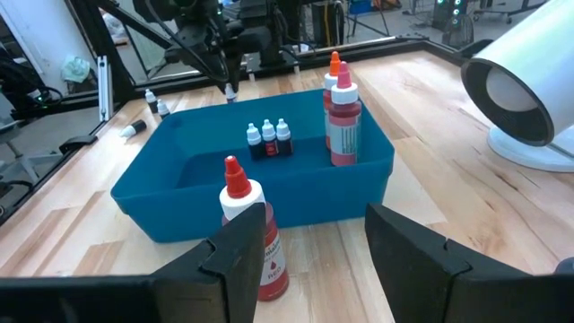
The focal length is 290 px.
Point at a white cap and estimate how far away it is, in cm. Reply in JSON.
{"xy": [283, 134], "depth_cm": 36.9}
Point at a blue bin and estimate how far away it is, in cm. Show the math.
Location: (180, 197)
Opposite edges: (114, 185), (391, 146)
Apparent size = √((391 − 114)² + (185 − 146)²) = 280 px
Actual size ≈ 24.9 cm
Depth = focal length × actual size / apparent size = 290 × 24.9 / 280 = 25.8 cm
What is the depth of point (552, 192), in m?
0.273
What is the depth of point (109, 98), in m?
0.639
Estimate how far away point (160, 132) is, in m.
0.360
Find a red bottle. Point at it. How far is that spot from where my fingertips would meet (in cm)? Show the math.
Where the fingertips would meet: pixel (314, 212), depth ≈ 10.9 cm
Red bottle: pixel (345, 107), depth ≈ 30.0 cm
Forward = object depth − fingertip depth = 30.0 − 10.9 = 19.1 cm
Right of the fingertips ≈ 5.1 cm
Down from the fingertips ≈ -7.6 cm
Straight-line distance = √(forward² + right² + down²) = √(19.1² + 5.1² + (-7.6)²) = 21.2 cm
